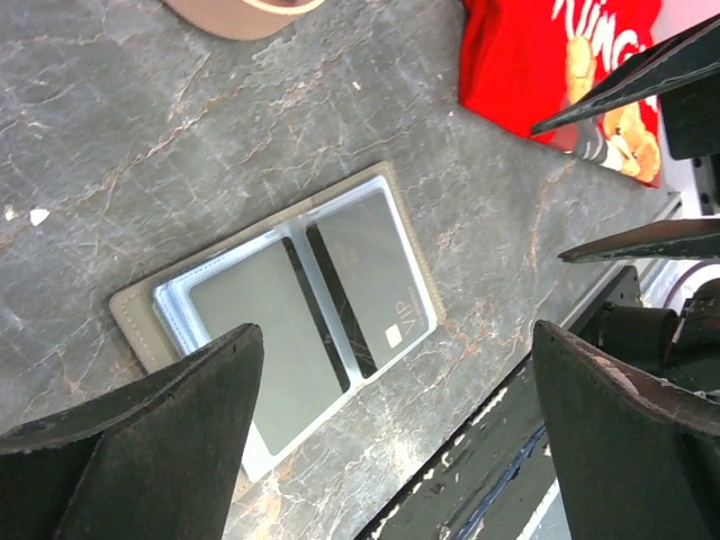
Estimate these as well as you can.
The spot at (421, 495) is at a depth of two hundred ninety-eight millimetres.
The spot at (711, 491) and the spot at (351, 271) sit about one hundred ninety-eight millimetres from each other.
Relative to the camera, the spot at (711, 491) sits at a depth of fifty-seven millimetres.
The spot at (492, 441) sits three hundred forty-six millimetres from the camera.
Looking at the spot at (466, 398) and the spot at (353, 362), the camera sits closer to the spot at (353, 362).
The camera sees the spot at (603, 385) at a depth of ninety millimetres.
